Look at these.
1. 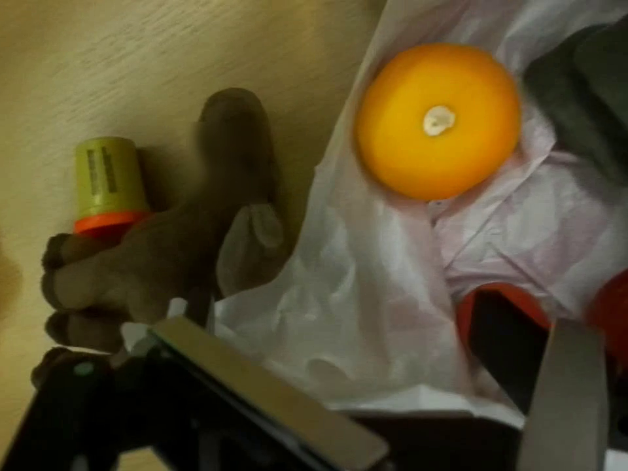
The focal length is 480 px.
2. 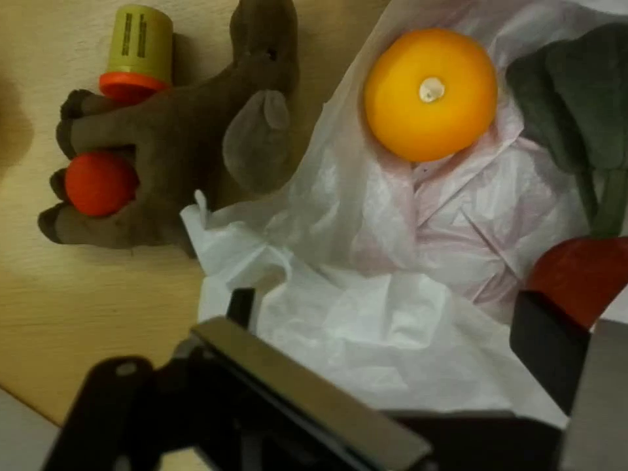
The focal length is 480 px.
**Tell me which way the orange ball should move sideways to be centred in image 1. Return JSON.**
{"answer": "left"}

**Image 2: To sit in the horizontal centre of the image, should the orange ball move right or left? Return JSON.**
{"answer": "left"}

